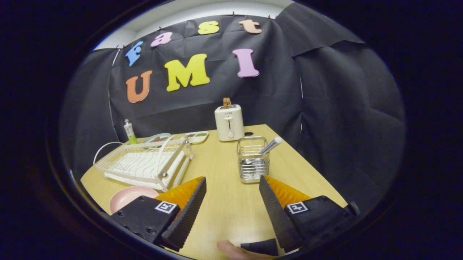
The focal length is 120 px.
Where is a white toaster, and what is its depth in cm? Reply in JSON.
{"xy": [229, 122], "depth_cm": 49.9}
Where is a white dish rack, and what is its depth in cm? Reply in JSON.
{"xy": [145, 164], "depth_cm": 34.6}
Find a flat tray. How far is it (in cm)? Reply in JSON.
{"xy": [196, 136], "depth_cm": 63.9}
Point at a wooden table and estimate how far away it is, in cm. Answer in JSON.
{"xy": [224, 202], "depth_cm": 20.4}
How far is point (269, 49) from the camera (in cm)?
67.5
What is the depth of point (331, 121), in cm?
53.0
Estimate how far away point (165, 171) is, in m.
0.22
